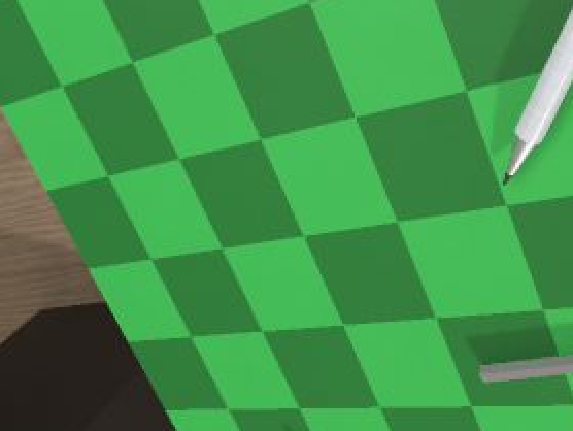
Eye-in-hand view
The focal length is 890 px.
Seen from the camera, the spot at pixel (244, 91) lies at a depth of 11.9 inches.
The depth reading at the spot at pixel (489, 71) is 10.1 inches.
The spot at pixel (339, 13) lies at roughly 10.7 inches from the camera.
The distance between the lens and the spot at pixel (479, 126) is 10.5 inches.
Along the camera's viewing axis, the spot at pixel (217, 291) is 14.1 inches out.
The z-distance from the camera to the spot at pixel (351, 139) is 11.5 inches.
